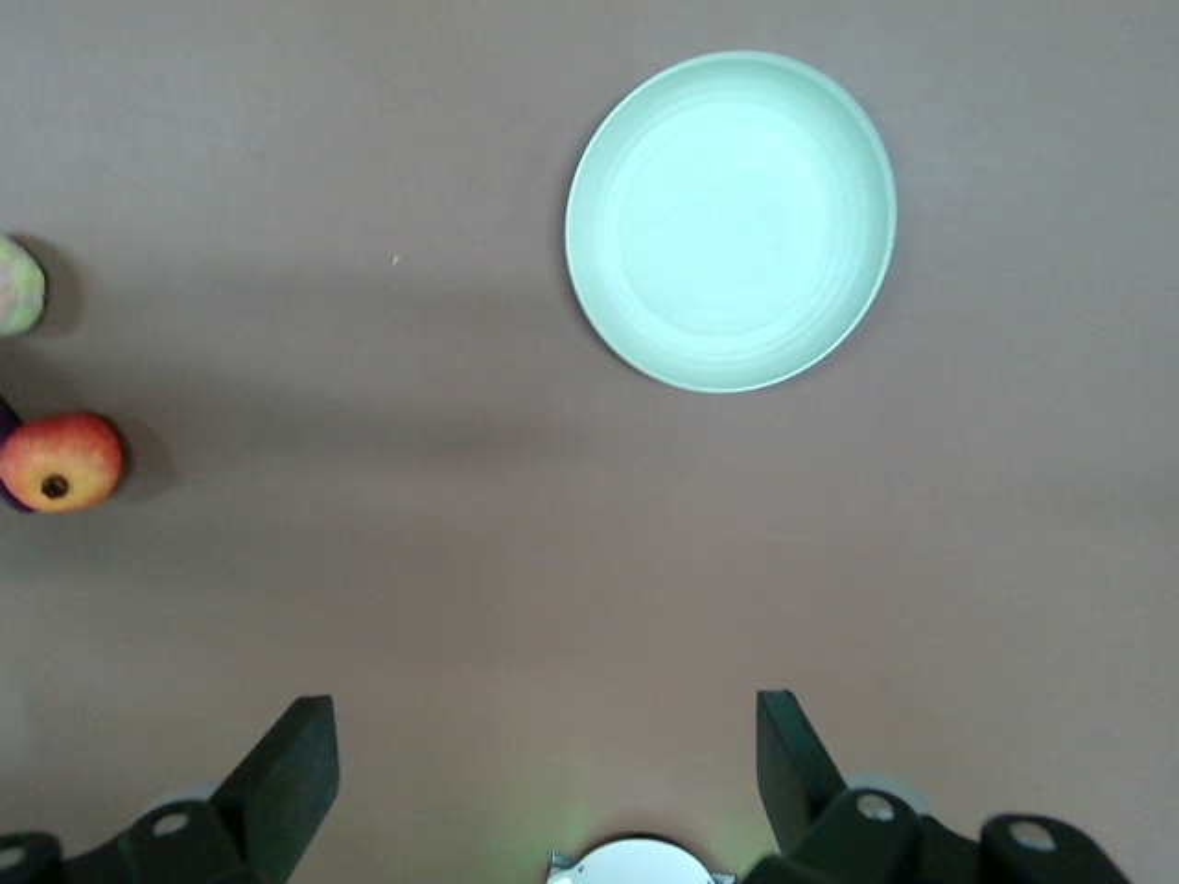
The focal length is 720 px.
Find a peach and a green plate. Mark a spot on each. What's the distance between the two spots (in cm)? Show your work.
Peach: at (15, 286), depth ~ 51.2 cm
Green plate: at (732, 221), depth ~ 50.5 cm
Gap in the image plane ~ 51.9 cm
Depth gap = 51.2 - 50.5 = 0.7 cm
Total distance = sqrt(gap in the image plane**2 + depth gap**2) = sqrt(51.9**2 + 0.7**2) = 51.9 cm
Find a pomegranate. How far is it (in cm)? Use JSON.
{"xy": [61, 461], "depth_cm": 52.2}
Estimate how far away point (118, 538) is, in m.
0.615
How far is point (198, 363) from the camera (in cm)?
56.4
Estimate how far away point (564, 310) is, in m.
0.535
